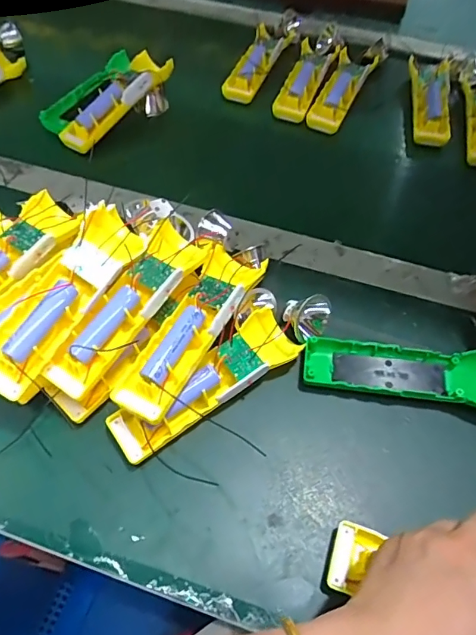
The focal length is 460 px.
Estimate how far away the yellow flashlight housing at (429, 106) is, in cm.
60.7
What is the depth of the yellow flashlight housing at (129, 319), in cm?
36.7
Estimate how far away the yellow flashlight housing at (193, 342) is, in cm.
36.9
